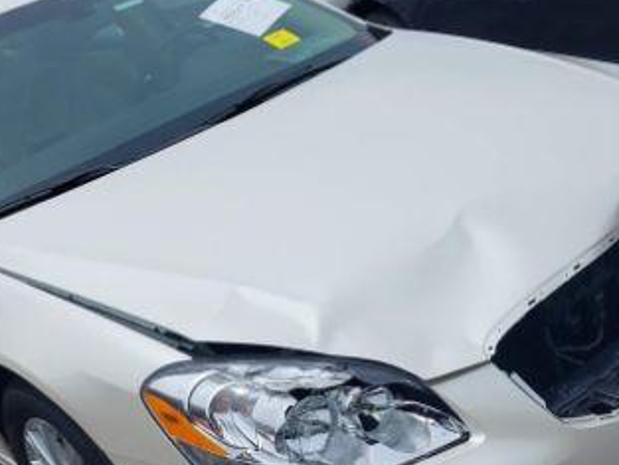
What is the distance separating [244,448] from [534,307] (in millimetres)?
674

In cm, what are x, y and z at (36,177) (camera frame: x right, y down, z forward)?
(-78, -16, 301)

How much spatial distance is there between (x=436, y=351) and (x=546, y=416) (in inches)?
10.4

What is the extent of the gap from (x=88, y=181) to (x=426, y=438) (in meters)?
1.33

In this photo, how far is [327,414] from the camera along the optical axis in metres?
2.14

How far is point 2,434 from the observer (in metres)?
2.99

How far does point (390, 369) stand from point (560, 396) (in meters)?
0.41

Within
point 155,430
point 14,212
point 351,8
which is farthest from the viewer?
point 351,8

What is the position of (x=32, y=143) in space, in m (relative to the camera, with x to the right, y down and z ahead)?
(-0.82, -0.27, 3.14)

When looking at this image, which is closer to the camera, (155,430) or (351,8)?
(155,430)

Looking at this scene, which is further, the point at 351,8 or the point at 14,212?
the point at 351,8

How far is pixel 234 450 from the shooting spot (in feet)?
7.07

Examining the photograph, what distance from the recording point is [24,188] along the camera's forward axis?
2.97 m

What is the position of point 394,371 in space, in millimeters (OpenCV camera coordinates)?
(171, 279, 2144)

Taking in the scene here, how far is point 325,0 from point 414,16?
5.97 ft

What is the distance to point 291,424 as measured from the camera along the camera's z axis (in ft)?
7.03

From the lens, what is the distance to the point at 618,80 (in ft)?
10.4

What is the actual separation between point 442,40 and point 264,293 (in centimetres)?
169

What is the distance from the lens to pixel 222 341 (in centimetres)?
222

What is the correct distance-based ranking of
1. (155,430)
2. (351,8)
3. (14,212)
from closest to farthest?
(155,430) < (14,212) < (351,8)

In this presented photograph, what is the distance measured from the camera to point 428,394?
214 cm

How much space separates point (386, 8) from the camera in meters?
6.14
